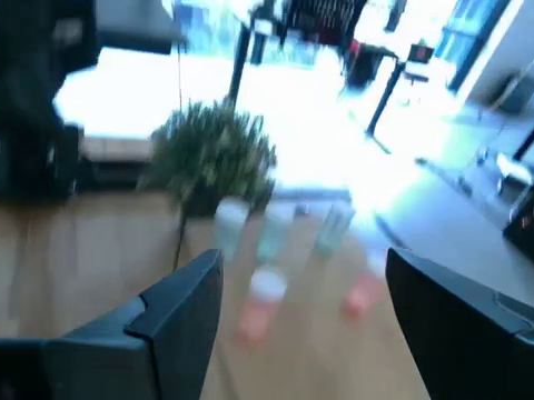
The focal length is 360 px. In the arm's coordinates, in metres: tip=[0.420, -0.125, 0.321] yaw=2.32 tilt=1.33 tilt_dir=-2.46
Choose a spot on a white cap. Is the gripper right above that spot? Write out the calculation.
White cap: pixel (233, 209)
Where the gripper would land: below the picture
Gap right in the picture ≈ -0.018 m
Gap up in the picture ≈ 0.173 m
Picture right, in the arm's axes = (cos(yaw), sin(yaw)) = (cos(2.32), sin(2.32)) = (-0.681, 0.732)
Picture up, in the arm's axes = (-sin(yaw), cos(yaw)) = (-0.732, -0.681)
Move = gap right × picture right + gap up × picture up = -0.018 × (-0.681, 0.732) + 0.173 × (-0.732, -0.681) = (-0.114, -0.131) m
Target = tip + move = (0.420, -0.125) + (-0.114, -0.131) = (0.306, -0.256) m
Length of the move = √((-0.114)² + (-0.131)²) = 0.174 m
Lined up (within 0.02 m)? 0.174 ≥ 0.02, so no
